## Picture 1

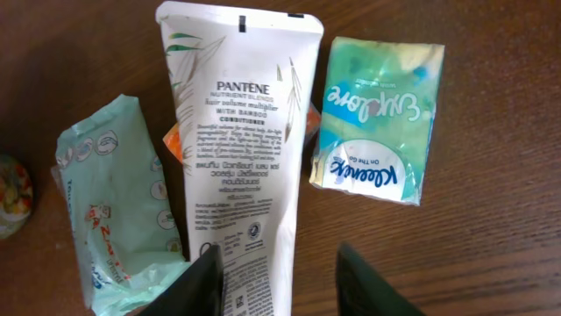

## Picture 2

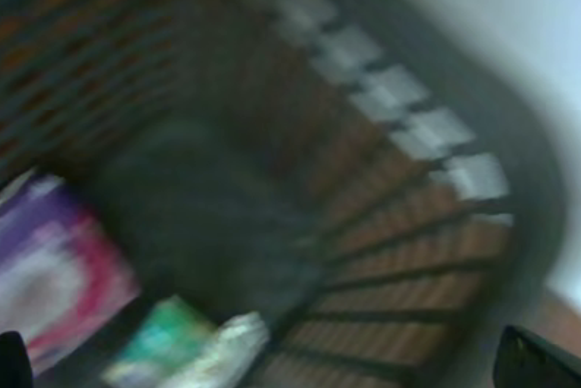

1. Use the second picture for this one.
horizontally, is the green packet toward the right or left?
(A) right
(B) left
(B)
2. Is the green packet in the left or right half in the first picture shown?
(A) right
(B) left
(B)
